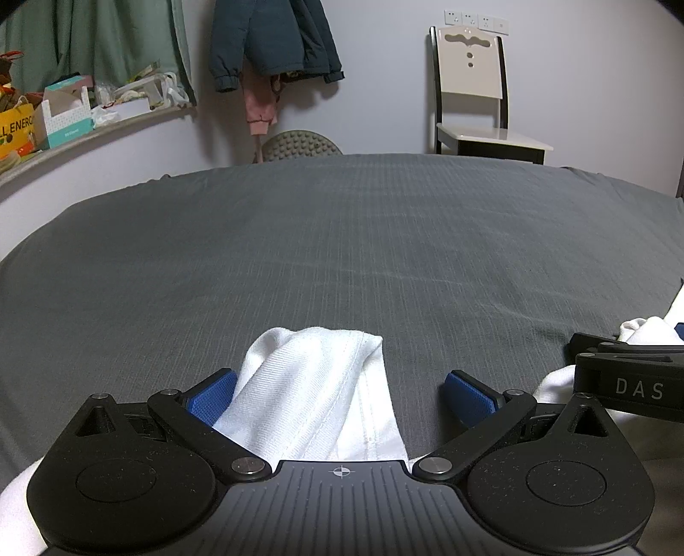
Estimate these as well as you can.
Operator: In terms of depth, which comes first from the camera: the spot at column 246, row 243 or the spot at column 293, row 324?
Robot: The spot at column 293, row 324.
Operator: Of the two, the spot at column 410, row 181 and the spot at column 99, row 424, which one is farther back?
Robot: The spot at column 410, row 181.
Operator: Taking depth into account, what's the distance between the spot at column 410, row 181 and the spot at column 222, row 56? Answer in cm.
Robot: 90.9 cm.
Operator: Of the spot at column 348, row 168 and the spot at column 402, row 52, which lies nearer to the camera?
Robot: The spot at column 348, row 168.
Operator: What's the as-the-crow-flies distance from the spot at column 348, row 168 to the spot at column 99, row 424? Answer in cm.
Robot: 41.2 cm.
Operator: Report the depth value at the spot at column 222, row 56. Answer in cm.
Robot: 78.3 cm.
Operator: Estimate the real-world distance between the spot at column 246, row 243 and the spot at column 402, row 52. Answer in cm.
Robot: 145.0 cm.
